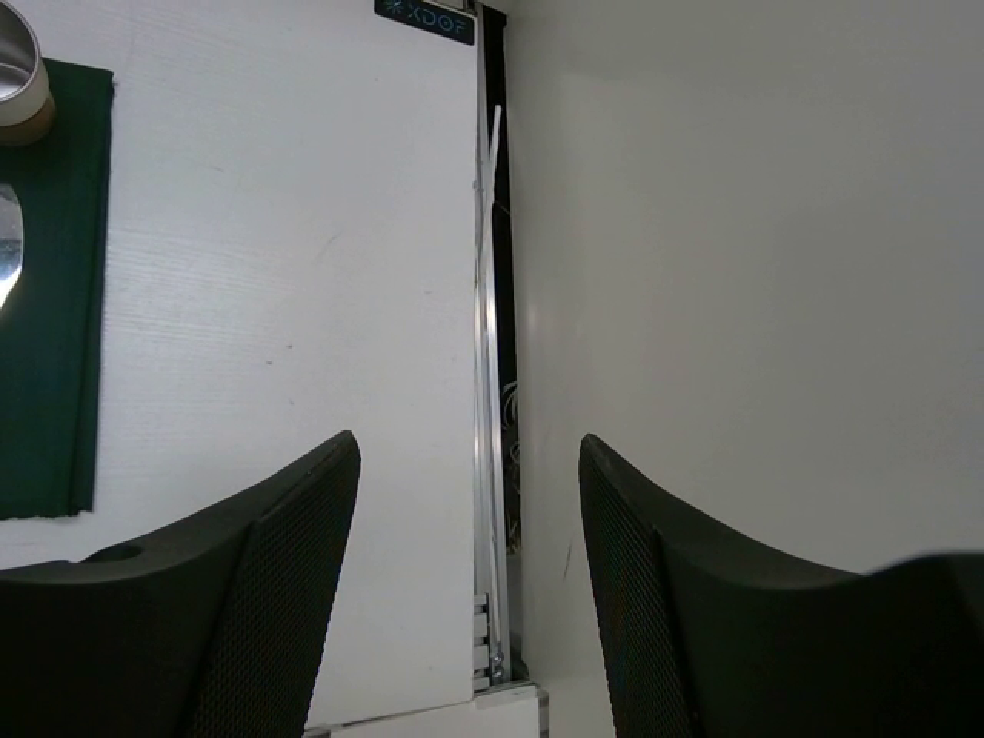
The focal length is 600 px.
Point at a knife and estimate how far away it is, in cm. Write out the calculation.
Position in the image: (11, 223)
Endpoints: (11, 188), (11, 288)
Size in the image = 288 - 188 = 100 px
True size ~ 7.6 cm
Depth = focal length * true size / size in the image = 600 * 7.6 / 100 = 45.6 cm
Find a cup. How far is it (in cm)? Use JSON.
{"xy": [25, 99], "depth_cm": 40.2}
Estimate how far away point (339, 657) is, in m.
0.501
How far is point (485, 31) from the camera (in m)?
0.678
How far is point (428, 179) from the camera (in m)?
0.601
